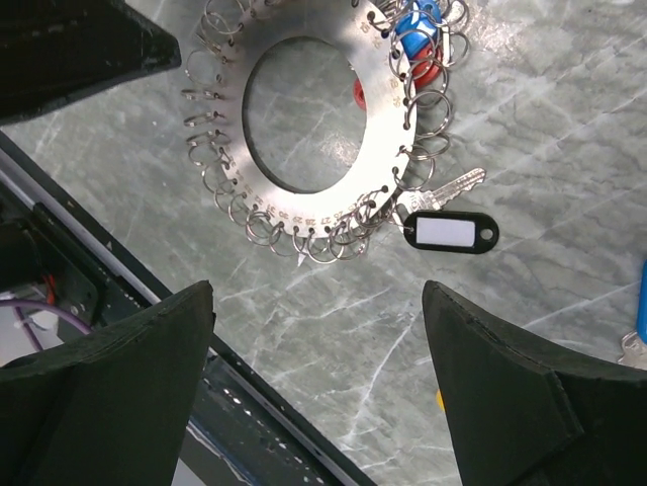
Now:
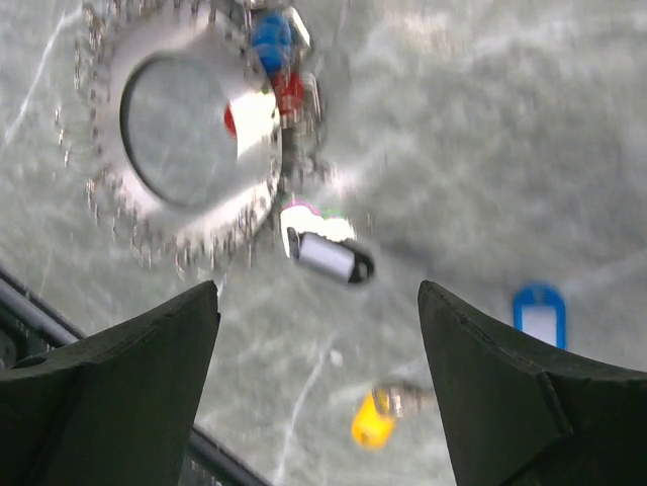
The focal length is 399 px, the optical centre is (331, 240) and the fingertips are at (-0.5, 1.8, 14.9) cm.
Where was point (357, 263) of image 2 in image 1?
[478, 231]
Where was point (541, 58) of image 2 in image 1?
out of view
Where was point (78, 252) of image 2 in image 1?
[169, 202]
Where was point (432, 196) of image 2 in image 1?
[562, 150]
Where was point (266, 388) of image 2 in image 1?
[347, 348]
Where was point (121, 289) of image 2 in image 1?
[208, 239]
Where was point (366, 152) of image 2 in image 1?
[493, 104]
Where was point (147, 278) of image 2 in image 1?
[237, 230]
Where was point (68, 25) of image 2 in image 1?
out of view
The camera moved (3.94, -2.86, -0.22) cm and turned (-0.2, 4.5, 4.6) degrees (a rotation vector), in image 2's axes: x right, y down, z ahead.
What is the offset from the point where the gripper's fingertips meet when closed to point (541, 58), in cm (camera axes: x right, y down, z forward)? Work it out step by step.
In image 1: out of view, so can't triangulate
Depth by eye: about 15.9 cm
Right of the camera: about 8.5 cm
Down from the camera: about -7.4 cm
Offset = (right, down, depth) - fingertips = (8.5, -7.4, 15.9) - (-0.5, 1.8, 14.9) = (9.0, -9.2, 1.0) cm
Is that point where the fingertips would close? no
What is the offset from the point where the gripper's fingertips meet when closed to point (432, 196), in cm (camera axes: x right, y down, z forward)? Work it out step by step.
In image 1: (562, 150)
Lens distortion: small
Corrected for the turn = (562, 150) rotated by (0.2, -4.5, -4.6) degrees = (515, 136)
Parallax in x = 515 - 432 = 83 px
Pixels from centre = 515 - 331 = 184 px
Depth = (focal length * move right - pixels from centre * move ahead) / parallax = (399 * 3.94 - 184 * (-0.22)) / 83 = (1572.06 - (-40.48)) / 83 = 1612.54 / 83 = 19.4 cm
Right of the camera = (x - centre x) * depth / focal length = (432 - 331) * 19.4 / 399 = 4.9 cm
Down from the camera = (y - centre y) * depth / focal length = (196 - 240) * 19.4 / 399 = -2.1 cm
Offset = (right, down, depth) - fingertips = (4.9, -2.1, 19.4) - (-0.5, 1.8, 14.9) = (5.4, -3.9, 4.5) cm
Is that point where the fingertips would close? no
